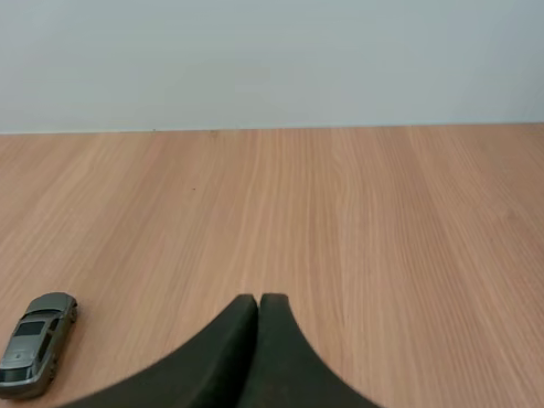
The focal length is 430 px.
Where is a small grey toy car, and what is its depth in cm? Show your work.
Position in the image: (27, 367)
Edge pixels: (14, 398), (61, 292)
Span in the image = sqrt((61 - 14)^2 + (398 - 292)^2) = 116 px
True span ≈ 6.5 cm
Depth = focal length * true span / span in the image = 430 * 6.5 / 116 = 24.1 cm
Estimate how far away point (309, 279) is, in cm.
29.6
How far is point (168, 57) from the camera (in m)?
0.443
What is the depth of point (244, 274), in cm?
30.2
